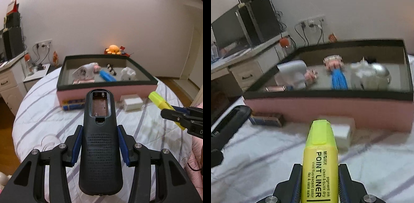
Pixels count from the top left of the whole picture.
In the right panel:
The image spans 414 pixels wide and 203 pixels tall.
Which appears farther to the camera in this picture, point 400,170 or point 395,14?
point 395,14

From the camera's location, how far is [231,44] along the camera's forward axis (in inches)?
63.77

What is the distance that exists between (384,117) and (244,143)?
219 mm

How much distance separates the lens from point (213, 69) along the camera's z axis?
4.104 ft

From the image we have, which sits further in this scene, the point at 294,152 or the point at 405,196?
the point at 294,152

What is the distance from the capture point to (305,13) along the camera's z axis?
127.6 centimetres

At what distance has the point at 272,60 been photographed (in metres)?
1.23

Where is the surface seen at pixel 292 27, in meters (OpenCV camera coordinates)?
(-0.180, -0.684, 1.393)

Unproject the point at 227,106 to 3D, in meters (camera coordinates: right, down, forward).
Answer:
(-1.331, 0.038, 2.320)

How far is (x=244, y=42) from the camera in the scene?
1546mm

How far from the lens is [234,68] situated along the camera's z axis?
1.16 metres

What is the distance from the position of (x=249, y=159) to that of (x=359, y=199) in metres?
0.19

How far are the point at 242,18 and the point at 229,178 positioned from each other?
49.60 inches

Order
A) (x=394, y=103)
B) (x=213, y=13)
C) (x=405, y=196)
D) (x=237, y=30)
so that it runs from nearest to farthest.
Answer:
(x=405, y=196)
(x=394, y=103)
(x=237, y=30)
(x=213, y=13)

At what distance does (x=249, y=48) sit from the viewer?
1206 millimetres

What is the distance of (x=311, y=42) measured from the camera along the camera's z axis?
4.629 feet

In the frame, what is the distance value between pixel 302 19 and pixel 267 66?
53.6 cm
